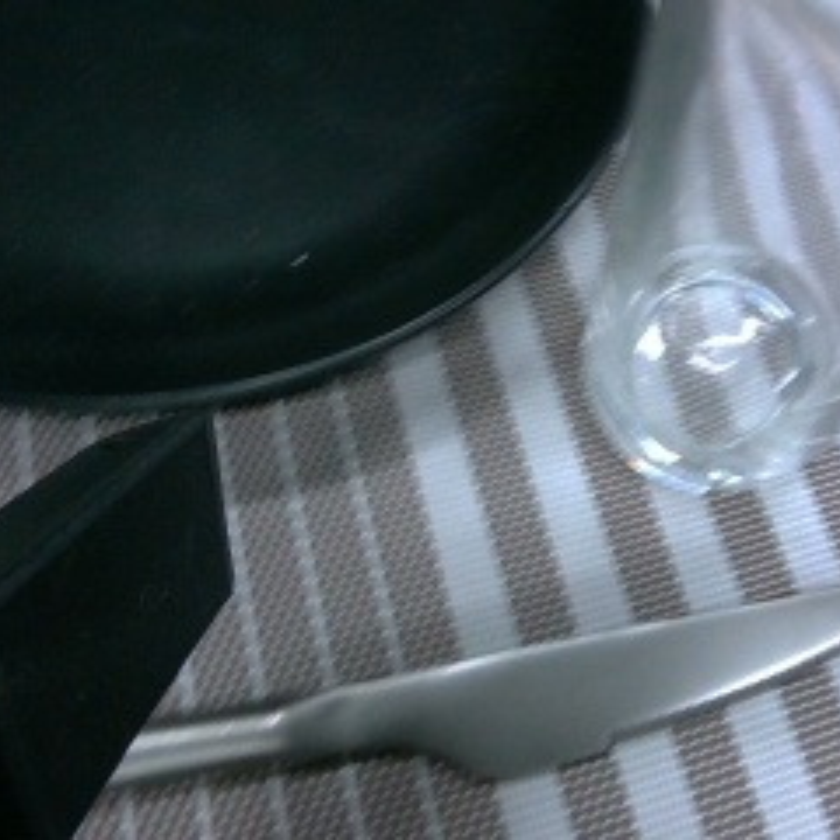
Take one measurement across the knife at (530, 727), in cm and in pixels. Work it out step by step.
True span: about 2.2 cm
Edge pixels: (515, 652), (540, 772)
Span in the image = sqrt((540 - 515)^2 + (772 - 652)^2) = 123 px
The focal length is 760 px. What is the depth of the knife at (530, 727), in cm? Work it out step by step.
Depth = focal length * true span / span in the image = 760 * 2.2 / 123 = 13.6 cm
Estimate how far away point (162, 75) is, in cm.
18.2
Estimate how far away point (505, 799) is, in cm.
13.7
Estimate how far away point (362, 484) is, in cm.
15.6
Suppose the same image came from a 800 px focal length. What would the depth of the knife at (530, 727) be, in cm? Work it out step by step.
Depth = focal length * true span / span in the image = 800 * 2.2 / 123 = 14.3 cm
